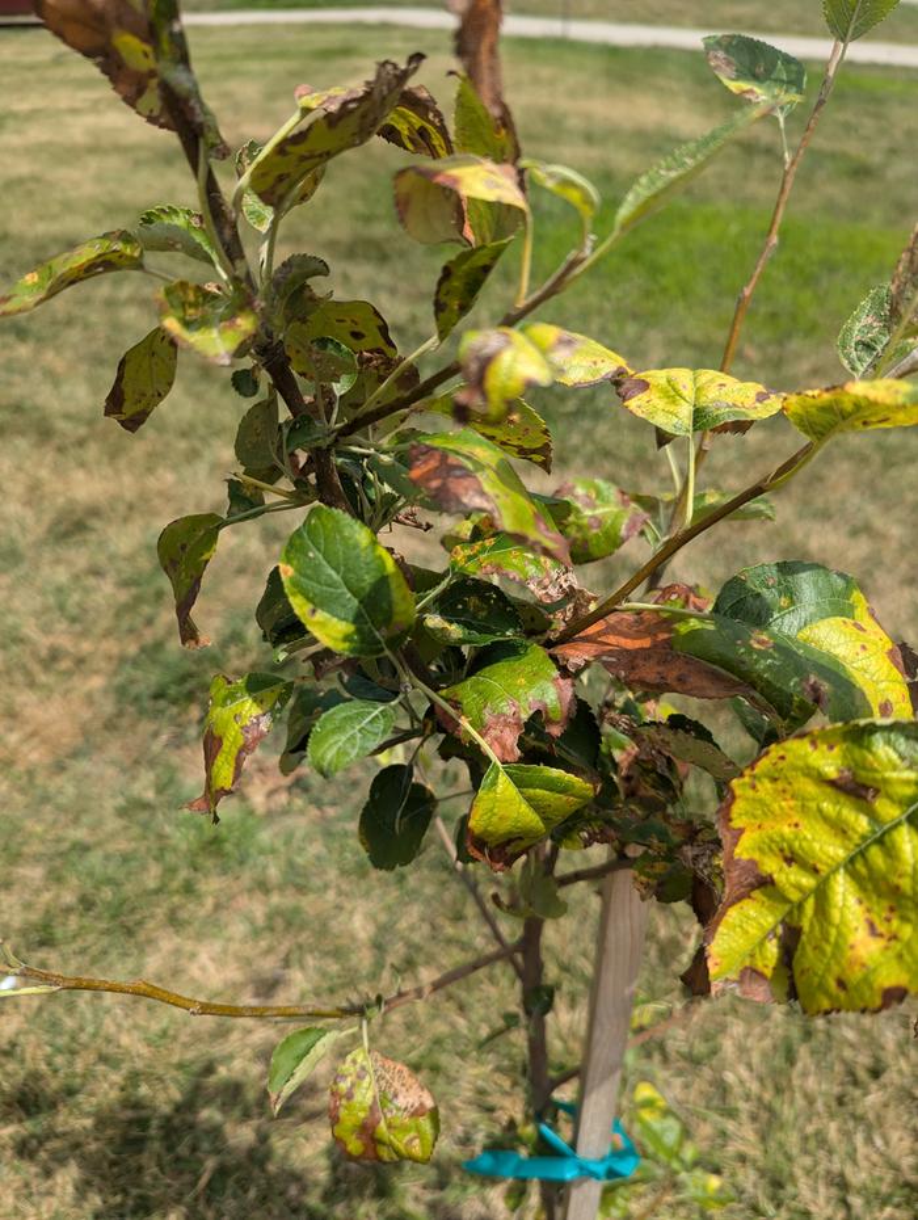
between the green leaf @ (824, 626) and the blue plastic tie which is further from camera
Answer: blue plastic tie
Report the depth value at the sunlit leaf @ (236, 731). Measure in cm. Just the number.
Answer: 74.1
